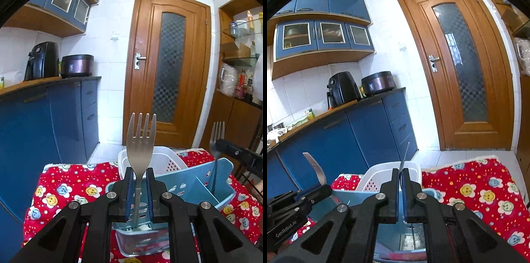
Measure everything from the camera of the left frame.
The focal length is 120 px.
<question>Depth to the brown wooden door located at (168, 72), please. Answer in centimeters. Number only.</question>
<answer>113.3</answer>
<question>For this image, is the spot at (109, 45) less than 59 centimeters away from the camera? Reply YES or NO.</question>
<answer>NO</answer>
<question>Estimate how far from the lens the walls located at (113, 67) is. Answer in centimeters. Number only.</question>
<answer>114.7</answer>
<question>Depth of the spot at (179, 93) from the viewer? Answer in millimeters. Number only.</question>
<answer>1206</answer>
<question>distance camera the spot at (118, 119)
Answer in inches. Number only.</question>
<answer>54.4</answer>
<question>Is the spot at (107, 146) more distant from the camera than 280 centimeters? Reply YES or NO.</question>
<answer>NO</answer>
